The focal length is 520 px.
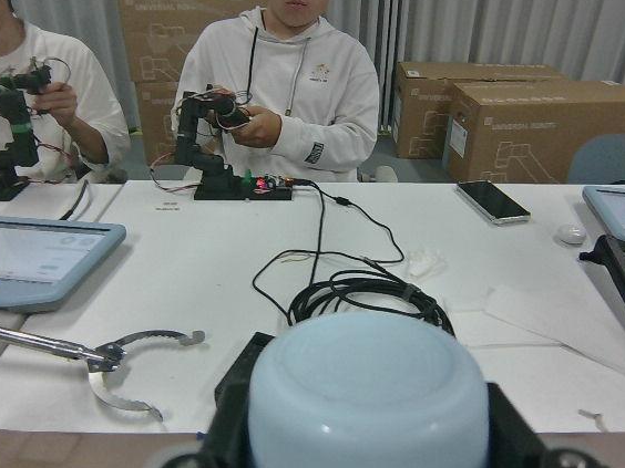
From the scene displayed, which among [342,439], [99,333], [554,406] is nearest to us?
[342,439]

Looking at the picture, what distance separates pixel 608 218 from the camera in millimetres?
923

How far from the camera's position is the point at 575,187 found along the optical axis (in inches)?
43.18

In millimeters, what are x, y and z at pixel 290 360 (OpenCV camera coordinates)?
(-5, 31, 127)

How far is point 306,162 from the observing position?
51.74 inches

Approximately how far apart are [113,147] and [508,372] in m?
1.175

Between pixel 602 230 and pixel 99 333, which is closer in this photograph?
pixel 99 333

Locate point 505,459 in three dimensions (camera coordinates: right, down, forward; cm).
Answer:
(4.7, 5.5, 12.5)

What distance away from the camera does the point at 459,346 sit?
0.132 m

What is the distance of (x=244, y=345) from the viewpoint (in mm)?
694

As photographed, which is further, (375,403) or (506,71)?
(506,71)

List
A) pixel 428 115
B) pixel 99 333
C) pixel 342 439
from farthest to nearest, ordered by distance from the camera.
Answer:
pixel 428 115, pixel 99 333, pixel 342 439

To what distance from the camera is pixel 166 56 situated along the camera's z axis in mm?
2663

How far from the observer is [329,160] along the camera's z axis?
1.335 meters

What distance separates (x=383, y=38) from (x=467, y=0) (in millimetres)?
521

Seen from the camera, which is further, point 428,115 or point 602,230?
point 428,115

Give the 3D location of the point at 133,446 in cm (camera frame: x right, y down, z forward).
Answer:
(-16.2, 19.3, 47.4)

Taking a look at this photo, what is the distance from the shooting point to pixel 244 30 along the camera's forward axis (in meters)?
1.362

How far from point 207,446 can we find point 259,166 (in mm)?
1233

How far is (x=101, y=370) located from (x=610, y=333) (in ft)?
2.220

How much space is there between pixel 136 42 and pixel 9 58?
4.609ft

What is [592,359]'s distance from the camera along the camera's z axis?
67.3 cm

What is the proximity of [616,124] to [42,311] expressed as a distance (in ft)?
8.823
